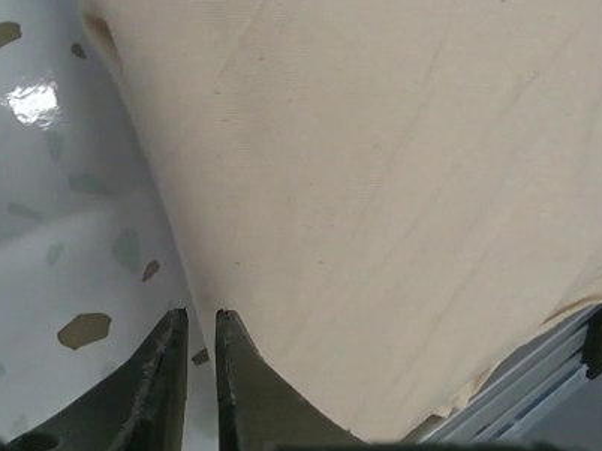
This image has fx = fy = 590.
jaw tips to the sheet located at 421,155 forward along the gripper's pointing direction (metres) ... 0.052
the sheet located at 421,155 horizontal side vs hand ... right
